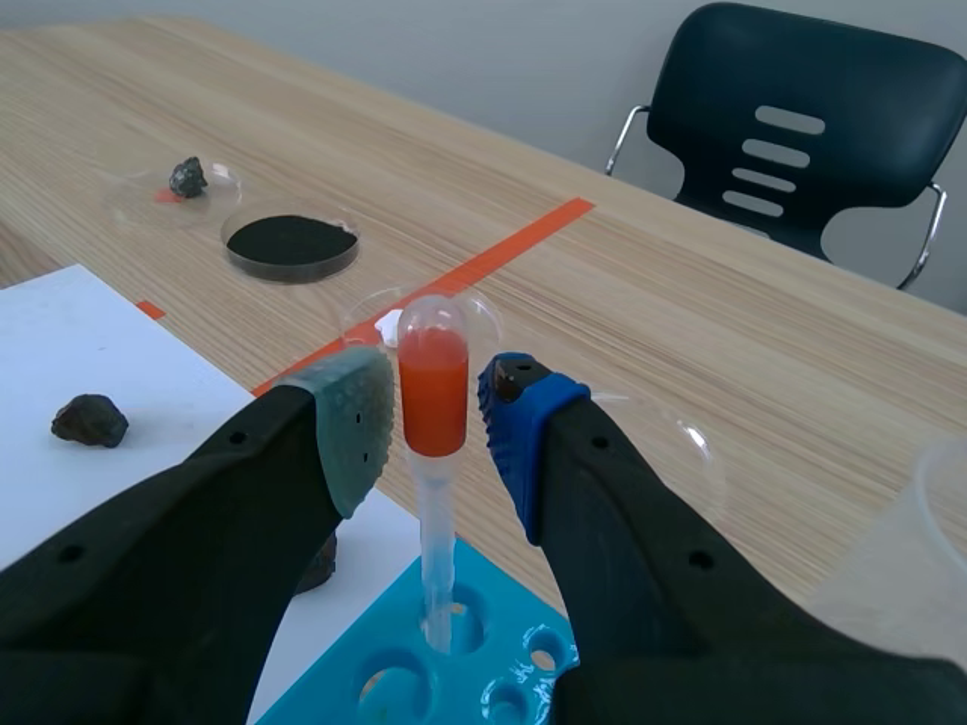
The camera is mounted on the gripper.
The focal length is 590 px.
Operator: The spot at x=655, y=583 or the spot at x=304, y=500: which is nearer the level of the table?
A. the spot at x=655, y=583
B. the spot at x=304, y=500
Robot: B
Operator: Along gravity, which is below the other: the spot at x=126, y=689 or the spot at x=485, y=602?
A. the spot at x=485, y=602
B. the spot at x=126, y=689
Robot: A
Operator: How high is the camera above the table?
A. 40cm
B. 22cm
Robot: B
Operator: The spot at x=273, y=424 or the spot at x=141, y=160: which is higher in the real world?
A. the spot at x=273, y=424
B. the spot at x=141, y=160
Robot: A
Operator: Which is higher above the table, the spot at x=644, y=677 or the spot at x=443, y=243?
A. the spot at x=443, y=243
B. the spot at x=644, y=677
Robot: B
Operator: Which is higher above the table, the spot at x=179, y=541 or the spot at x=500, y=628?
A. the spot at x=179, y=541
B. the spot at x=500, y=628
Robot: A
